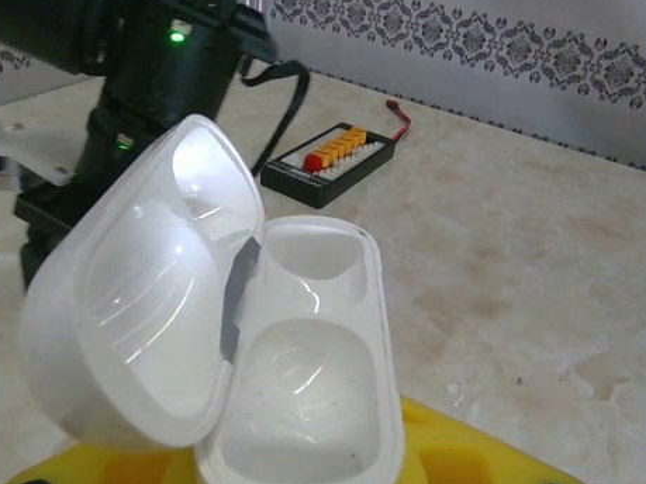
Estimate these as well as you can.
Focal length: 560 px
What's the camera's distance to point (520,10) in inches? Digits only.
Answer: 27.2
Depth reading at the desk at (580,246) in inches? Digits only.
Answer: 18.8
Camera-wise, the small black board at (330,152) or point (375,276), which is closer?
Answer: point (375,276)
Distance of point (128,97) from the lens in inches? Digits only.
Answer: 9.5
Which one's further back, point (34,313) or point (200,158)?
Answer: point (200,158)
Can you measure the small black board at (330,152) to the desk at (580,246) in inches? Digits only.
Answer: 9.1
So how far away from us is point (463,277) in this picture in inches? Digits only.
Answer: 16.7
